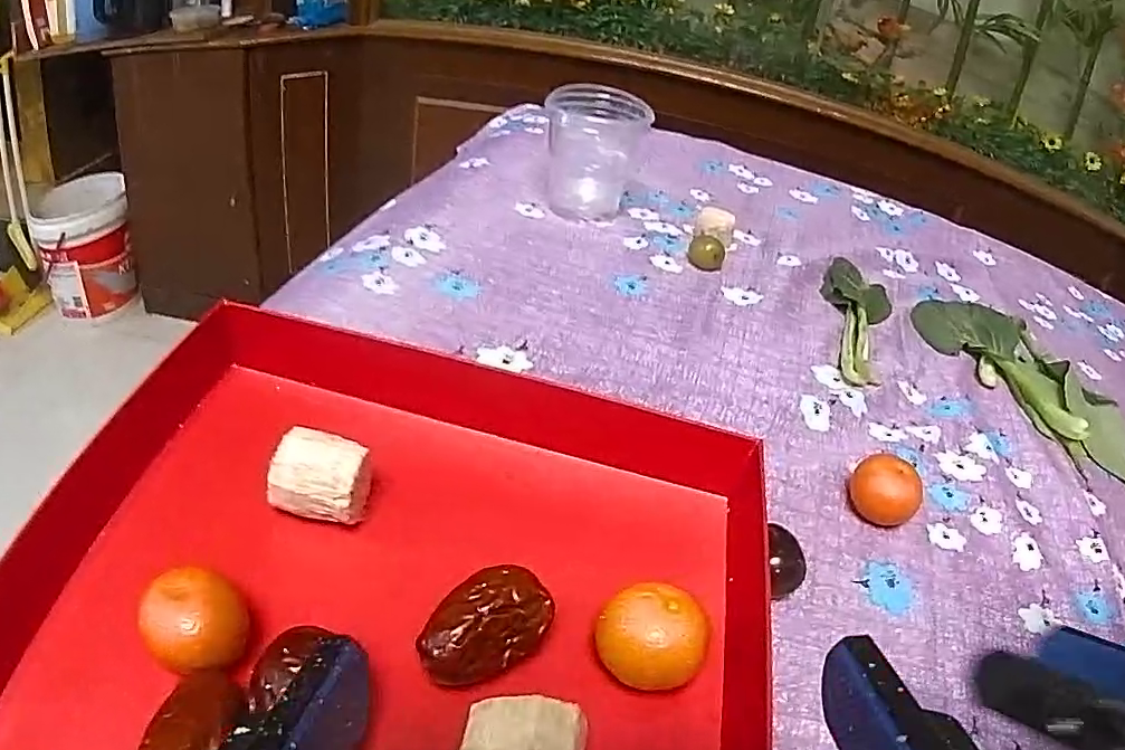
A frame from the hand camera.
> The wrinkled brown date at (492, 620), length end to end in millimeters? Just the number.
43
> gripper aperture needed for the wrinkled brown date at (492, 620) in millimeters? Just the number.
29
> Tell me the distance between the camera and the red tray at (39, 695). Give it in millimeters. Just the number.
150
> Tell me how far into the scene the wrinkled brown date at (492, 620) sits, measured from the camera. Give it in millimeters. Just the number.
193
